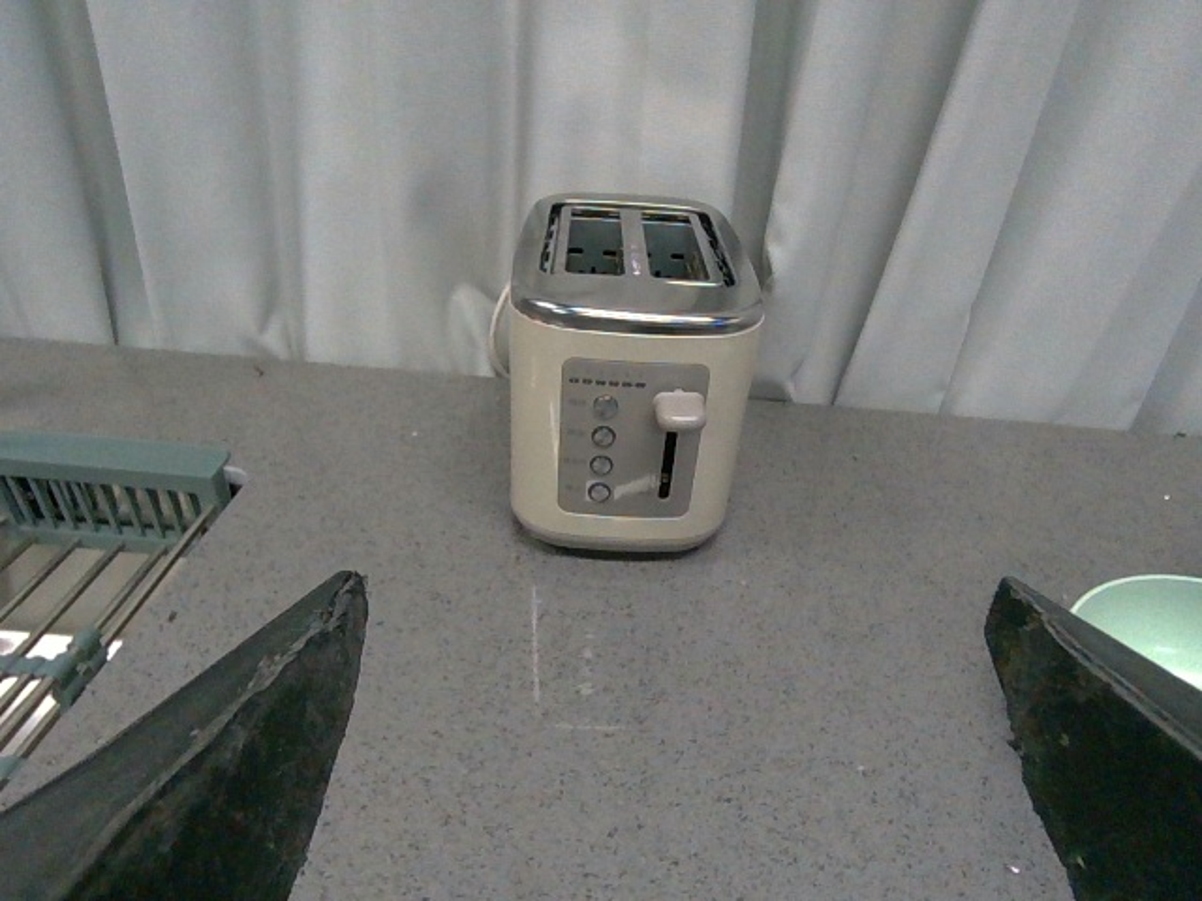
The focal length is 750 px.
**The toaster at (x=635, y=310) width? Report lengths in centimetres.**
Close to 14.1 cm.

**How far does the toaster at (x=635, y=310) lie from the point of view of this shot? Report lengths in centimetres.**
I'd estimate 41.0 cm.

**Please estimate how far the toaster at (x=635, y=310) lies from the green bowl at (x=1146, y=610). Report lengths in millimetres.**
I get 344 mm.

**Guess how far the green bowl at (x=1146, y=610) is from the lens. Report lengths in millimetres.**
Somewhere near 432 mm.

